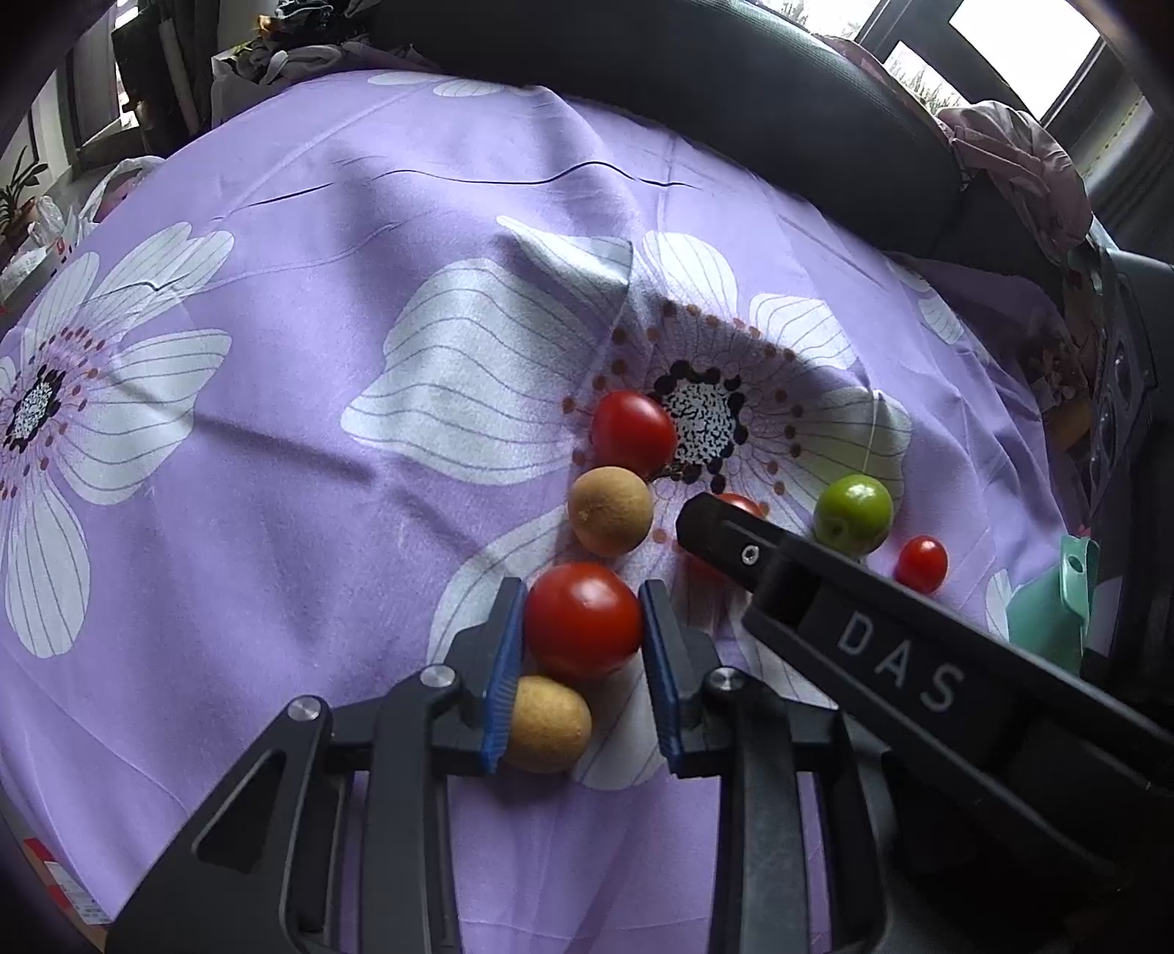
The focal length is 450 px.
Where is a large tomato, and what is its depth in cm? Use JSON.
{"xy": [580, 621], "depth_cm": 10.3}
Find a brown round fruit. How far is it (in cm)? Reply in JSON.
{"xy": [552, 717], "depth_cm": 9.5}
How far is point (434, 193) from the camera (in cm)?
17.0
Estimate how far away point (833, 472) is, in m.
0.18
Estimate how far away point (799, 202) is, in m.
0.35
